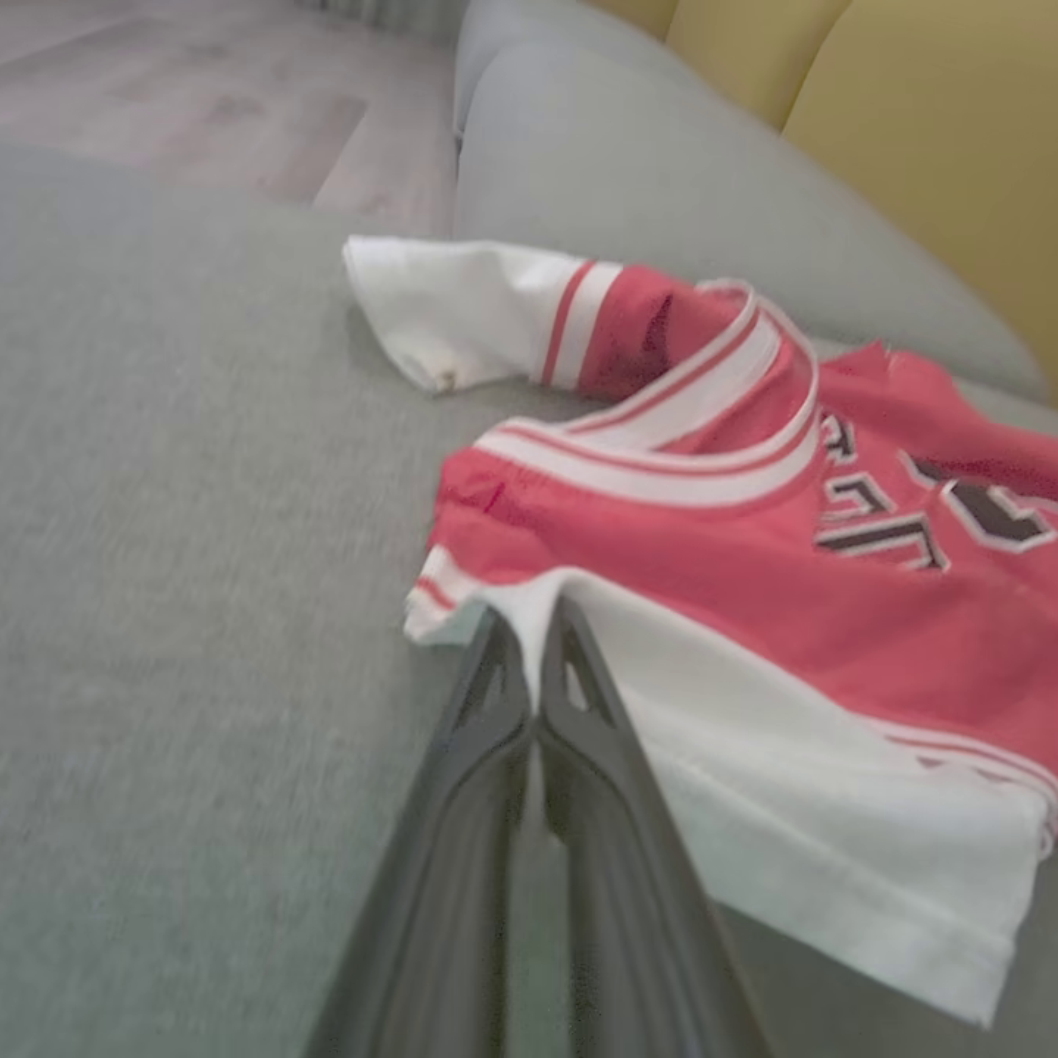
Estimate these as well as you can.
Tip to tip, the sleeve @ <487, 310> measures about 12.2 cm.
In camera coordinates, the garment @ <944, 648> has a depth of 19.5 cm.
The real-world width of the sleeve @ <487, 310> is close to 4.4 cm.
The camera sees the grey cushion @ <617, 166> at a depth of 69.3 cm.
